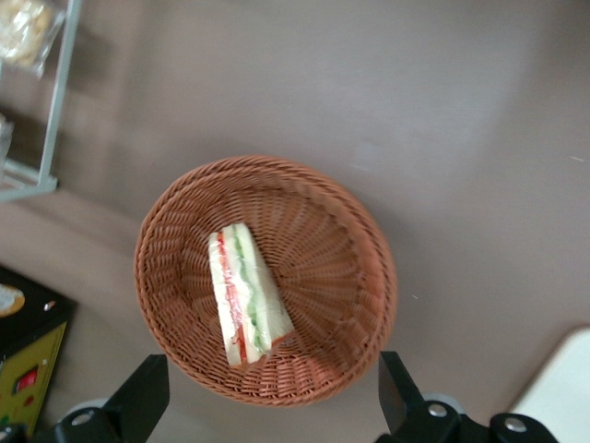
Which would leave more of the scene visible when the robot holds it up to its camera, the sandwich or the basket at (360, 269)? the sandwich
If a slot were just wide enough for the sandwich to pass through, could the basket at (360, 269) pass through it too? no
